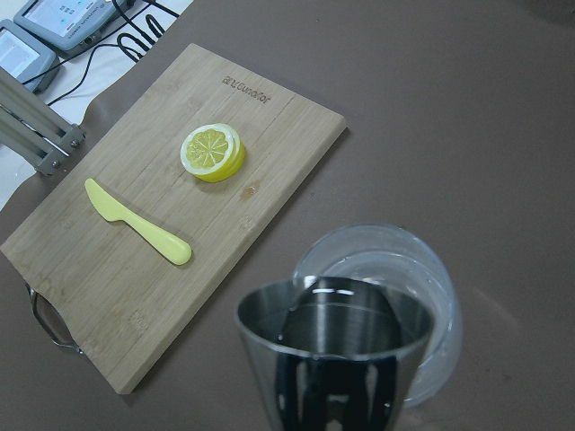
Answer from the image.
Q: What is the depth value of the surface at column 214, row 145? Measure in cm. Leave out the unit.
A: 41.8
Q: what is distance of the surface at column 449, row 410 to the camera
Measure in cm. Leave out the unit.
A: 30.5
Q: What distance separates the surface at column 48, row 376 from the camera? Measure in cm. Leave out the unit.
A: 40.3
